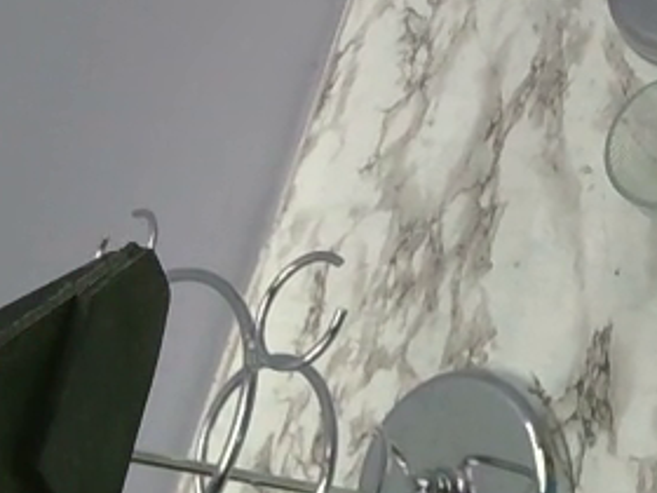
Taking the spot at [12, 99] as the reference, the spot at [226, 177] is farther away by 11cm.
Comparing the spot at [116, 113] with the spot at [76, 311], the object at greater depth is the spot at [116, 113].
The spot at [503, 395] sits 54cm from the camera.
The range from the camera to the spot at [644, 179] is 43cm.
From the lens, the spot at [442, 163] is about 66cm away.
